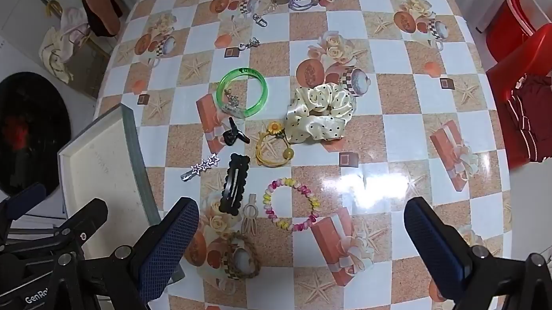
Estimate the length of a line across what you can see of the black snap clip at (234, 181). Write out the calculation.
Real span: about 8.1 cm
Opposite edges: (228, 214), (240, 154)
Span in pixels = sqrt((240 - 228)^2 + (214 - 154)^2) = 61 px
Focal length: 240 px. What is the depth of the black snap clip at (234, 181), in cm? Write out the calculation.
Distance = focal length * real span / span in pixels = 240 * 8.1 / 61 = 31.9 cm
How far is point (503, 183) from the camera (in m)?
0.27
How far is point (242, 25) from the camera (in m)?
0.39
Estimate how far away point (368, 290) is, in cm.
25.8
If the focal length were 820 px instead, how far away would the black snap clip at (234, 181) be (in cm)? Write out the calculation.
Distance = focal length * real span / span in pixels = 820 * 8.1 / 61 = 108.9 cm
